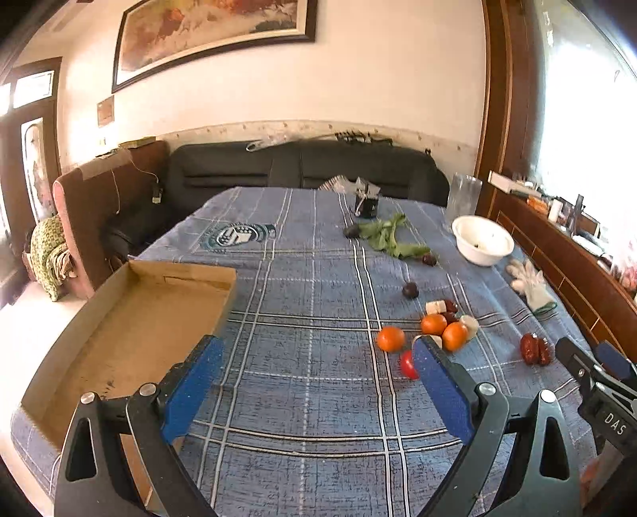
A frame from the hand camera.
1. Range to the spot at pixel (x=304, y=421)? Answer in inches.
7.5 inches
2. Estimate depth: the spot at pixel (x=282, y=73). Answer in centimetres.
122.5 centimetres
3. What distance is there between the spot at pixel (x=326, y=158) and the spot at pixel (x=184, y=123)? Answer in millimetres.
1185 millimetres
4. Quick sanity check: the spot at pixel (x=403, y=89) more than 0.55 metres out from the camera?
Yes
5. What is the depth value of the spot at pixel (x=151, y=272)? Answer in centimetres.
32.8 centimetres
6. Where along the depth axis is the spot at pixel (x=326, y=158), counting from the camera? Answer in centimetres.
130.7 centimetres
